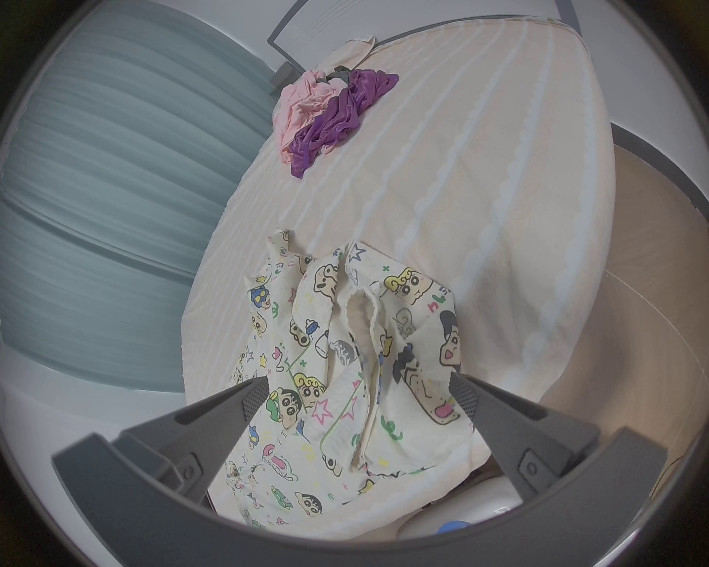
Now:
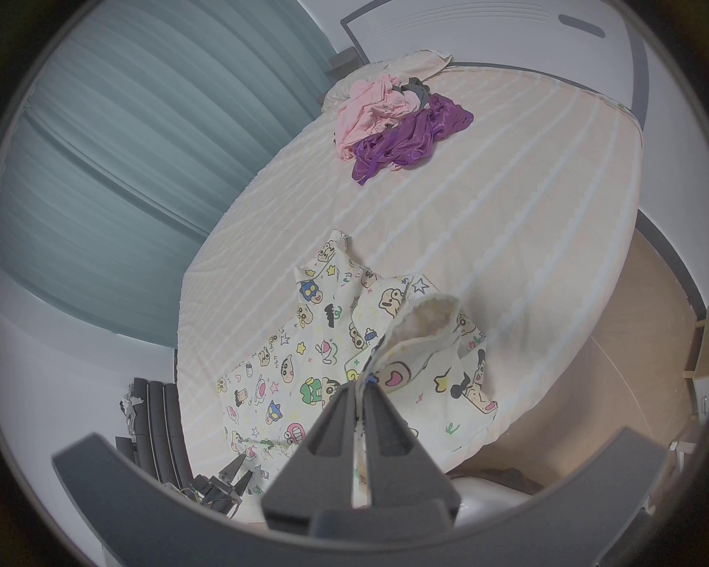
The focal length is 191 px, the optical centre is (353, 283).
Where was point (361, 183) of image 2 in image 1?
[300, 176]
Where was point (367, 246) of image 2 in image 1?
[307, 233]
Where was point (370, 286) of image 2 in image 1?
[306, 271]
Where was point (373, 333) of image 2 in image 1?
[314, 324]
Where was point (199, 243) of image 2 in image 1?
[189, 285]
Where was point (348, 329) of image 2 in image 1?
[289, 326]
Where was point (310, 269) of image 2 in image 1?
[262, 275]
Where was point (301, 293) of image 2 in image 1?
[252, 301]
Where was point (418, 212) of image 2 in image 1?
[350, 179]
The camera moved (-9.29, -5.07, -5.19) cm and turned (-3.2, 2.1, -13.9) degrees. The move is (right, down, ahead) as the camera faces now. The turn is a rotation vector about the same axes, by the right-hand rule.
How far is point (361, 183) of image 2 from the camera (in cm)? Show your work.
Match in image 1: (300, 176)
Lens distortion: too large to triangulate
Estimated depth ≈ 43.8 cm
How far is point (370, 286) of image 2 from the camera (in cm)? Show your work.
Match in image 1: (306, 271)
Lens distortion: small
Corrected for the turn = (306, 271) rotated by (3.2, -2.1, 13.9) degrees = (304, 248)
Shift in x = 304 - 370 = -66 px
Pixels from centre = 304 - 353 = -49 px
Depth = (focal length × move right - pixels from centre × move ahead) / shift = (191 × (-9.29) - (-49) × (-5.19)) / (-66) = (-1774.39 - 254.31) / (-66) = -2028.7 / (-66) = 30.7 cm
